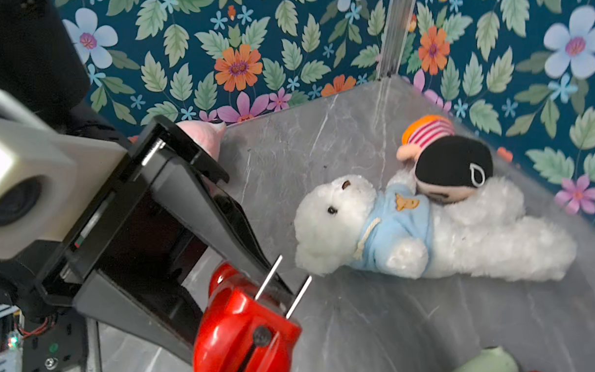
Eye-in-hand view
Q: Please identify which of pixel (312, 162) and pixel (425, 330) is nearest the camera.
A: pixel (425, 330)
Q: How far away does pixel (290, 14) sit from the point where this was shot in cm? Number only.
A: 67.3
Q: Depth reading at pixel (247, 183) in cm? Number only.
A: 58.0
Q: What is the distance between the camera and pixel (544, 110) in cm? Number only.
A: 58.1
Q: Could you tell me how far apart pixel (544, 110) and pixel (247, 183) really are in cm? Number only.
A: 49.6
